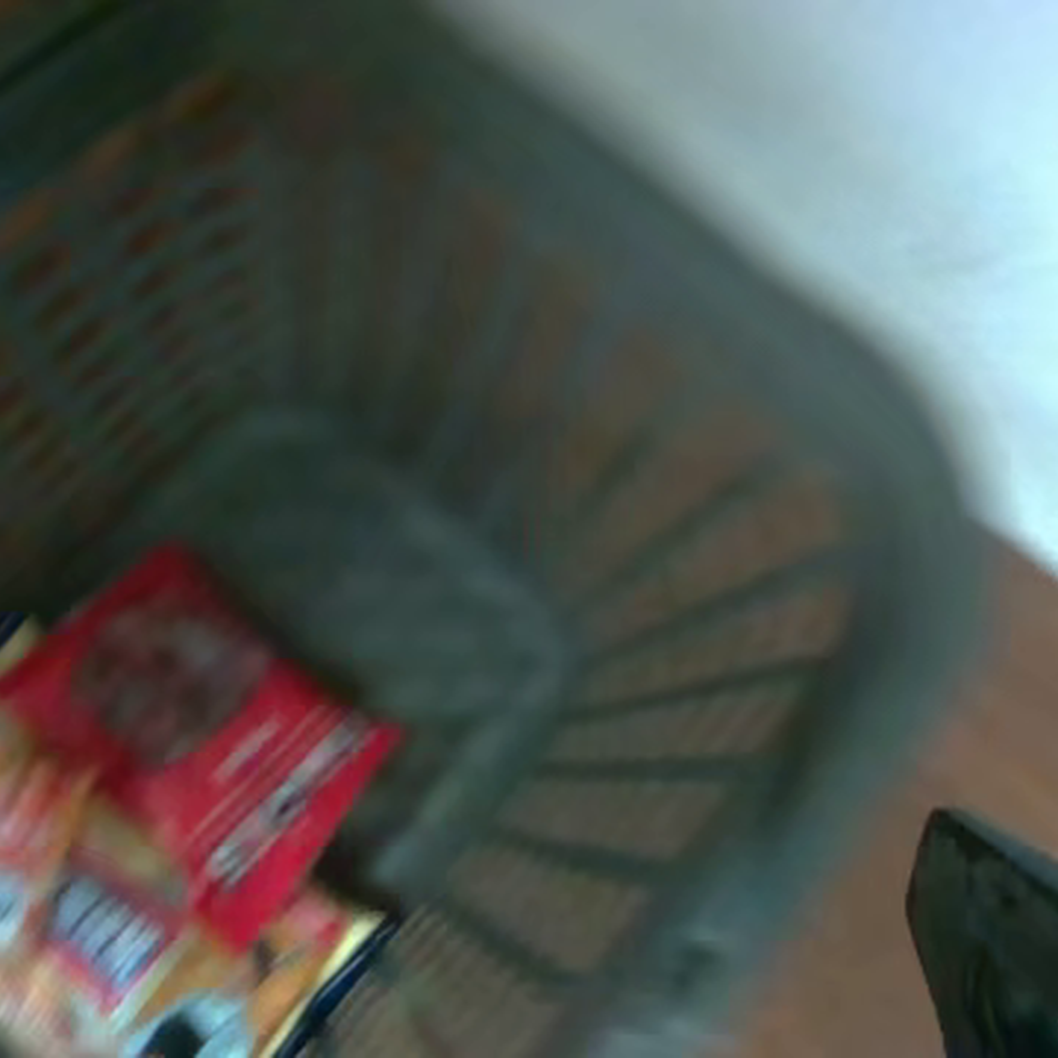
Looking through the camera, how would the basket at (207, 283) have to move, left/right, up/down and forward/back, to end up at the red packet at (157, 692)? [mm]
left: 33 mm, down: 168 mm, forward: 45 mm

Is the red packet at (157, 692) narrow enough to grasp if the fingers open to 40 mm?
no

